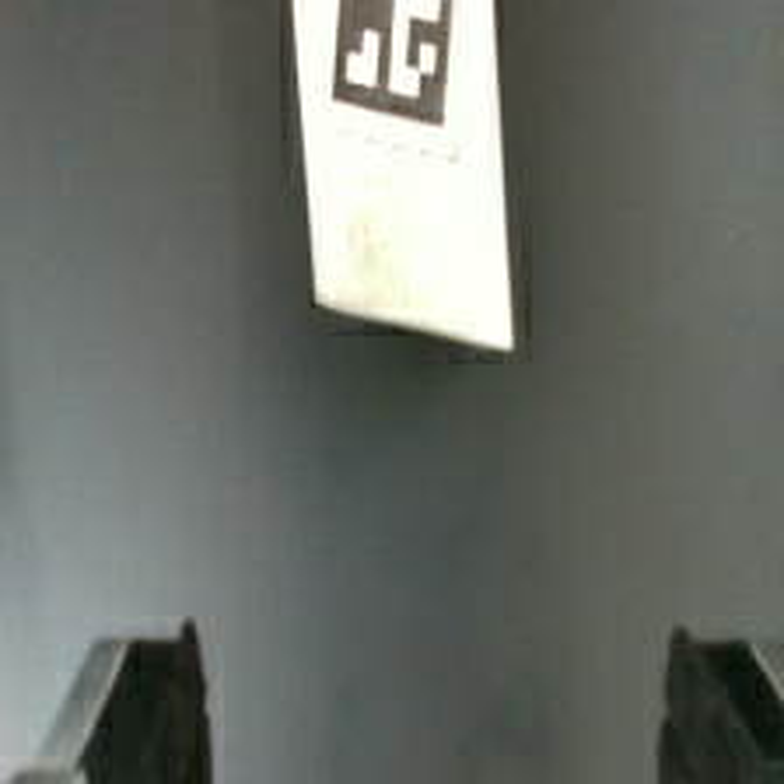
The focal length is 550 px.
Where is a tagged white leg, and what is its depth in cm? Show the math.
Location: (414, 183)
Endpoints: (308, 180), (497, 169)
Size in the image = sqrt((497 - 308)^2 + (180 - 169)^2) = 189 px
True size ≈ 3.3 cm
Depth = focal length * true size / size in the image = 550 * 3.3 / 189 = 9.6 cm
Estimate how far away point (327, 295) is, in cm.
9.7
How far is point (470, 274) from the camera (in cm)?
9.7
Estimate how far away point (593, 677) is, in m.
0.13
